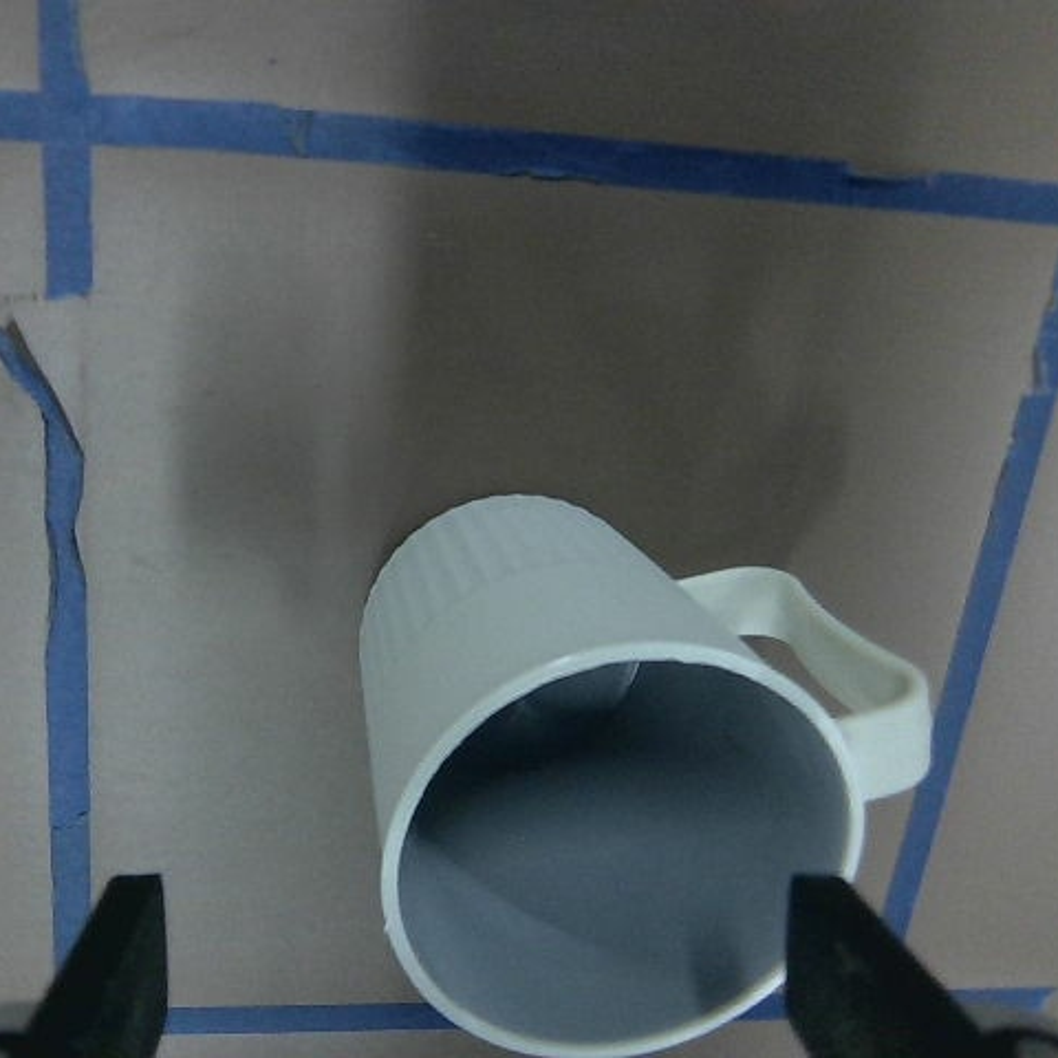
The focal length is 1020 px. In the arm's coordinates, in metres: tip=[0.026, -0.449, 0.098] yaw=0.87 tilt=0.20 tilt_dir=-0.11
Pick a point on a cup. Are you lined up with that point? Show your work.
Cup: pixel (607, 787)
Going straight down, the gripper lands at: (393, 647)
Error right in the picture ~ 0.046 m
Error up in the picture ~ -0.027 m
Picture right, in the arm's axes = (cos(yaw), sin(yaw)) = (cos(0.87), sin(0.87)) = (0.645, 0.764)
Picture up, in the arm's axes = (-sin(yaw), cos(yaw)) = (-0.764, 0.645)
Move = error right * picture right + error up * picture up = 0.046 * (0.645, 0.764) + (-0.027) * (-0.764, 0.645) = (0.050, 0.018) m
New position = tip + move = (0.026, -0.449) + (0.050, 0.018) = (0.076, -0.431) m
Length of the move = sqrt(0.050**2 + 0.018**2) = 0.053 m
Lined up (within 0.02 m)? 0.053 >= 0.02, so no
